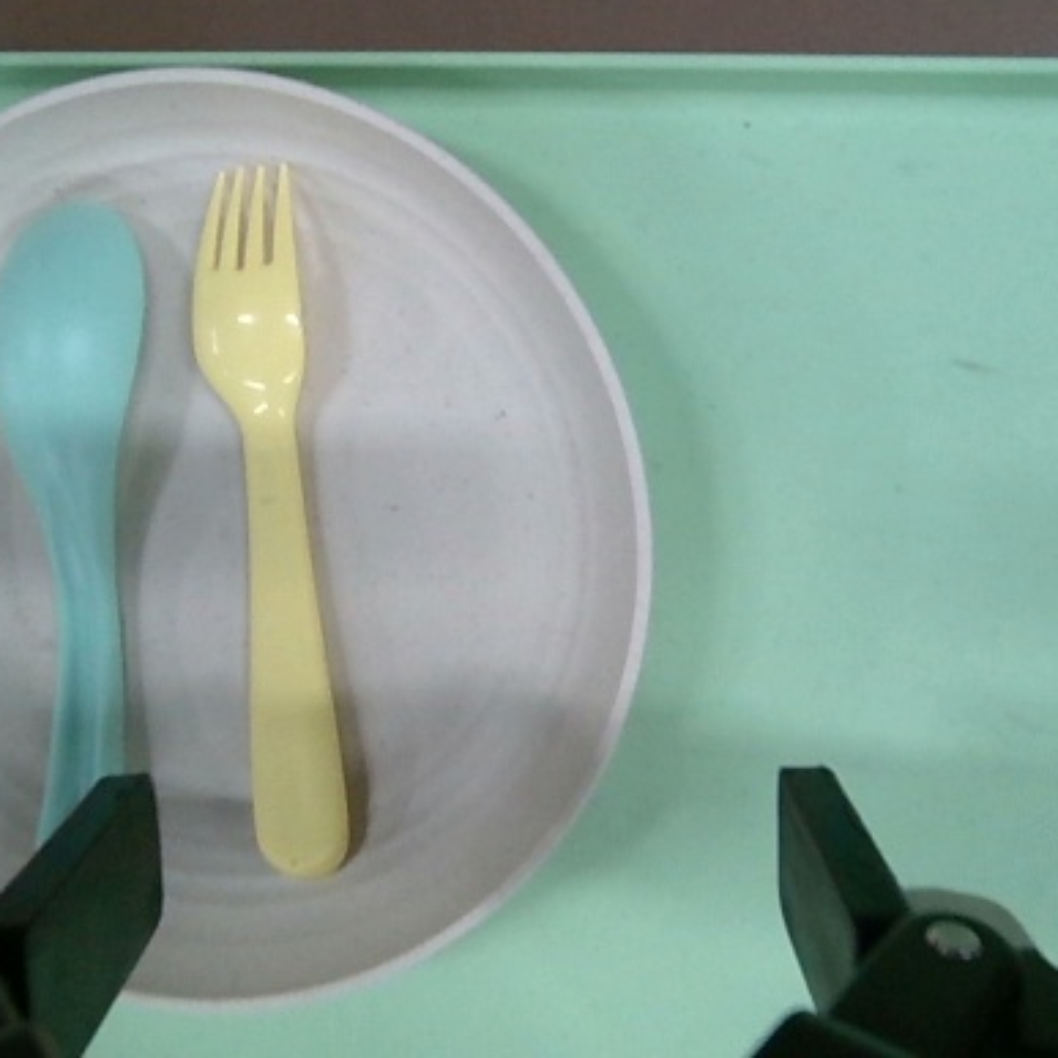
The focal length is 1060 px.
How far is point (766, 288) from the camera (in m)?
0.231
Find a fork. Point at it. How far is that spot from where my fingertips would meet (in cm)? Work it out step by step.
Where the fingertips would meet: pixel (470, 791), depth ≈ 16.4 cm
Fork: pixel (274, 515), depth ≈ 23.5 cm
Forward = object depth - fingertip depth = 23.5 - 16.4 = 7.1 cm
Right of the fingertips ≈ -4.8 cm
Down from the fingertips ≈ -3.6 cm
Straight-line distance = √(forward² + right² + down²) = √(7.1² + (-4.8)² + (-3.6)²) = 9.3 cm
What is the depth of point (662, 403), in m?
0.234
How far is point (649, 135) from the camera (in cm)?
23.3
